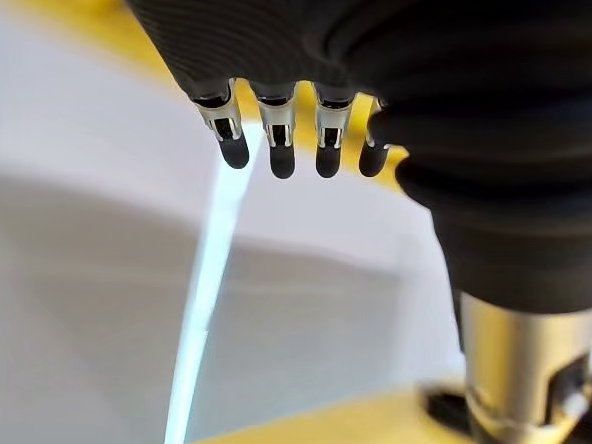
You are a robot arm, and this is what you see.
Who is nearer to the camera, the spot at pixel (x=5, y=375) or the spot at pixel (x=482, y=279)?

The spot at pixel (x=482, y=279).

Who is nearer to the camera, the spot at pixel (x=492, y=339) or the spot at pixel (x=390, y=89)?

The spot at pixel (x=390, y=89).

Camera-to-spot at pixel (x=447, y=204) range? No need to be exact.

About 7 cm from the camera.

I'd like the distance from the camera to the spot at pixel (x=353, y=87). No need to be exact.

7 cm.

Is the spot at pixel (x=265, y=24) at less than 10 cm from the camera?

Yes

